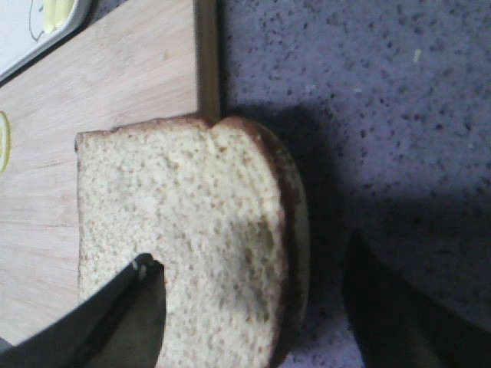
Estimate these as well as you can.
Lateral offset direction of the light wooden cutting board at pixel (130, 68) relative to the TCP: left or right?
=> left
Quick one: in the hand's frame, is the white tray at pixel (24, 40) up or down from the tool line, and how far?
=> Estimate: 6.4 centimetres up.
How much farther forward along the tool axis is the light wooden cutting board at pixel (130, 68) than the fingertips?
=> 12.9 centimetres forward.
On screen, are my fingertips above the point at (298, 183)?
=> No.
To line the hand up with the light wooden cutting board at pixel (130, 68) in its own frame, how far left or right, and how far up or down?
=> Move the gripper 6.9 centimetres left and 5.1 centimetres up.
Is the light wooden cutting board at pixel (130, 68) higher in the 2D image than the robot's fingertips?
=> Yes.
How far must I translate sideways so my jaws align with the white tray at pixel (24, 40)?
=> Something like 21.1 centimetres left.
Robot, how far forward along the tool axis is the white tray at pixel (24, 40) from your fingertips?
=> Looks like 28.2 centimetres.
